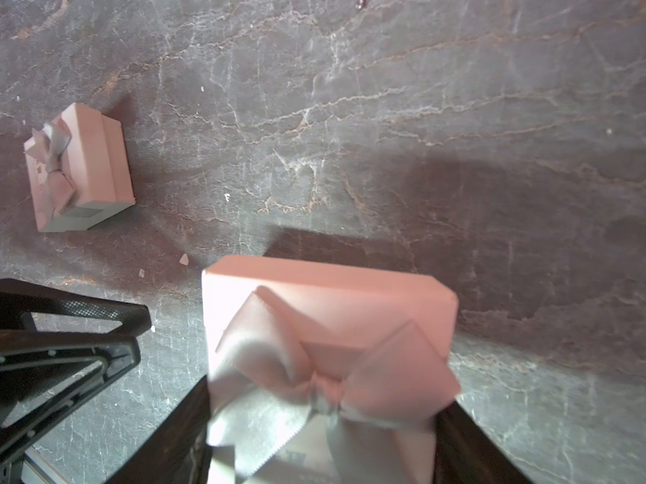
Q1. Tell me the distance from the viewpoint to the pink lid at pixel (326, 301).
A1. Roughly 77 mm

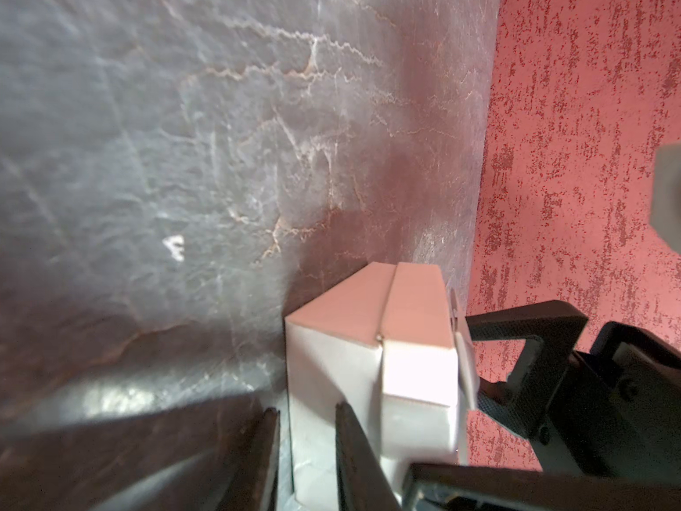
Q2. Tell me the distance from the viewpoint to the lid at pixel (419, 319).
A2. Roughly 96 mm

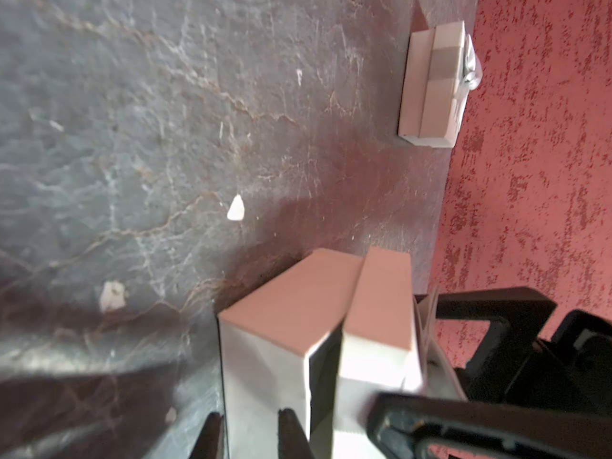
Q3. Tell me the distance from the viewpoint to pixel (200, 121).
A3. Roughly 87 mm

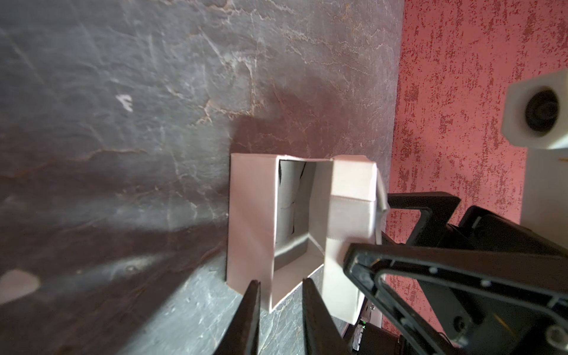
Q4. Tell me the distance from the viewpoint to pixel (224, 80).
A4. Roughly 105 mm

